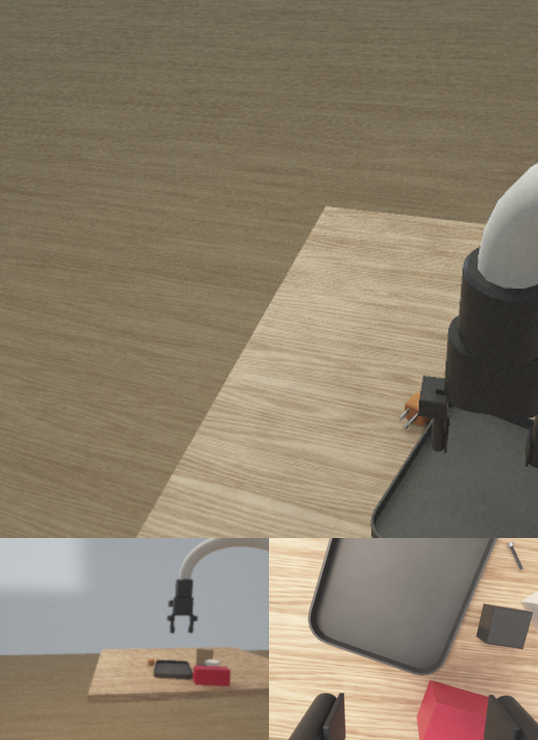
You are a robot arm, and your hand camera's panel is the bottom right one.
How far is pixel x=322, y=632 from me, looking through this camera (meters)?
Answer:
It's 0.28 m away.
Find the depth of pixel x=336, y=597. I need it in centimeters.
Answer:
Pixel x=336, y=597 sits about 27 cm away.
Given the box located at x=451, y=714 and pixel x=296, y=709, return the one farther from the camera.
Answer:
The more distant is pixel x=296, y=709.
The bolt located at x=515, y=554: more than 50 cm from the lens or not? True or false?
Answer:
False.
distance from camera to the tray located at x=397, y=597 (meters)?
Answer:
0.27 m, roughly.
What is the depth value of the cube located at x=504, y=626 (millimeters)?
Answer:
I'd say 243 mm.
